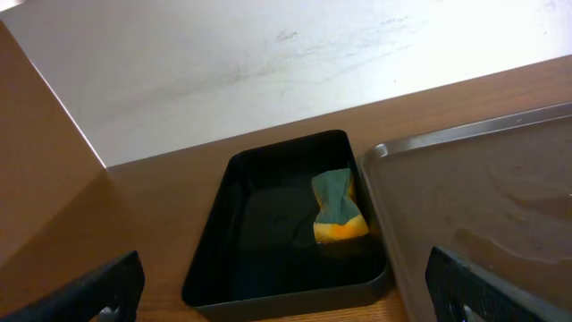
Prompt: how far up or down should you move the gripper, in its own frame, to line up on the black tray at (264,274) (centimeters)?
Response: Down by 16.7 centimeters

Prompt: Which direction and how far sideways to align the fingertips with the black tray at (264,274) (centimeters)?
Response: Left by 2.2 centimeters

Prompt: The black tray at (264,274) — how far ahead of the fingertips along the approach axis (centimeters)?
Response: Roughly 15.1 centimeters

